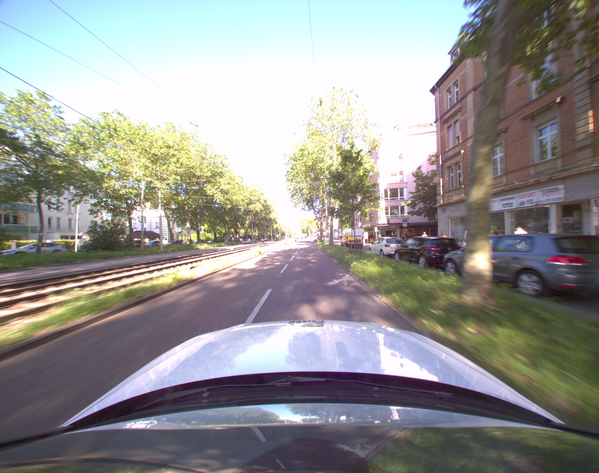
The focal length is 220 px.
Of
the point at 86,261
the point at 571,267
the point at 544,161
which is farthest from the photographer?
the point at 86,261

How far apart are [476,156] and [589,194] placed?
11.6 m

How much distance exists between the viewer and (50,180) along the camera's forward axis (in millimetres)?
21474

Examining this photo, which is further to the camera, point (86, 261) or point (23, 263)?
point (86, 261)

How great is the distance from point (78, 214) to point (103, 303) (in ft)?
164

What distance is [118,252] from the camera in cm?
2375

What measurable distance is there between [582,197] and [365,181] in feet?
32.5

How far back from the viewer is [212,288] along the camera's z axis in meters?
6.61

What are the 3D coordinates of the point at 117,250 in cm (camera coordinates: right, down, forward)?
(-2122, 178, 2560)

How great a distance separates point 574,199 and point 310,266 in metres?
13.2

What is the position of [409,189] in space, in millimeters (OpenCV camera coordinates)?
(17016, -7264, 35890)

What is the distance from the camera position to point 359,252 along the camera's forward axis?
14778 mm

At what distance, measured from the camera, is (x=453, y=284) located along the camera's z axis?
500cm

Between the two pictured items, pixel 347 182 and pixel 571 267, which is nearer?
pixel 571 267

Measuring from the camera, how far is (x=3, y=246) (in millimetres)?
16619

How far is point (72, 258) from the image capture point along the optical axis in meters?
18.3

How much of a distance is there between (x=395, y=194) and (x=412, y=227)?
7.94m

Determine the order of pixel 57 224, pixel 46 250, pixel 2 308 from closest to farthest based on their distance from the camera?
pixel 2 308 < pixel 46 250 < pixel 57 224

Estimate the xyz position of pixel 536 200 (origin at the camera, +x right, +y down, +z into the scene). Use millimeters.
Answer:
(13112, -1926, 12647)

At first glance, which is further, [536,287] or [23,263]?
[23,263]

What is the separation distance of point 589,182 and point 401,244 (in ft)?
27.9

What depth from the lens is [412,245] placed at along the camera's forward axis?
10.9 m

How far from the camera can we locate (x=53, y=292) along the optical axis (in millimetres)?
6606
